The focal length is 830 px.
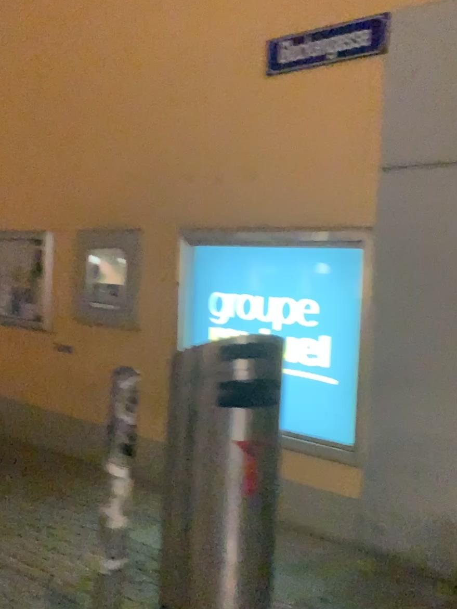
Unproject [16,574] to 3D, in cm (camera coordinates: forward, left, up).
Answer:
(406, 104, -133)

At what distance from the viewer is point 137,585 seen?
3.81m

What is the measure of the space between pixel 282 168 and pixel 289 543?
7.06 feet

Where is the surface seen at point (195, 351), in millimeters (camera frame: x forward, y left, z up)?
(3443, 135, -196)

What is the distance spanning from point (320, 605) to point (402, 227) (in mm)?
1925

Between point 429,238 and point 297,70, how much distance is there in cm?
134

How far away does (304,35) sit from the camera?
4799mm

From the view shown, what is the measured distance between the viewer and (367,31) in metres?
4.51

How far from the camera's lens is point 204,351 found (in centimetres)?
341

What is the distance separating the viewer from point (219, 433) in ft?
11.1

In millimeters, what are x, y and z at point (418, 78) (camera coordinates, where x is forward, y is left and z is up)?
(4299, -968, 1152)

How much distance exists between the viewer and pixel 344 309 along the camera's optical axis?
476 centimetres

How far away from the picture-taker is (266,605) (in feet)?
12.2

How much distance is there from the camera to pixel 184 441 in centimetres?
350

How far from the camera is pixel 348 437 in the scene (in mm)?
4750
